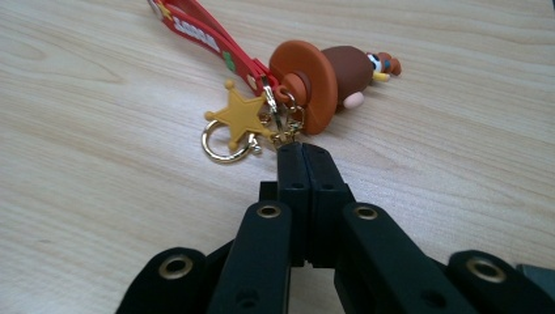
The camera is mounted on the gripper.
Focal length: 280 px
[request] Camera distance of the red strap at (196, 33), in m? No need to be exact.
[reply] Somewhere near 0.15 meters.
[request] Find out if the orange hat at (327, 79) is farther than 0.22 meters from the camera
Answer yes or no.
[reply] No.
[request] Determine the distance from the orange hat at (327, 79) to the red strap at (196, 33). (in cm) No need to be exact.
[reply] 8 centimeters or so.
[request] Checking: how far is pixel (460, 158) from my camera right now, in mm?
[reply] Roughly 131 millimeters from the viewpoint.
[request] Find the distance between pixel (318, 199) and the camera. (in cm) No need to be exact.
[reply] Estimated at 8 centimeters.
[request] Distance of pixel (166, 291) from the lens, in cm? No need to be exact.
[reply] Its depth is about 5 centimeters.
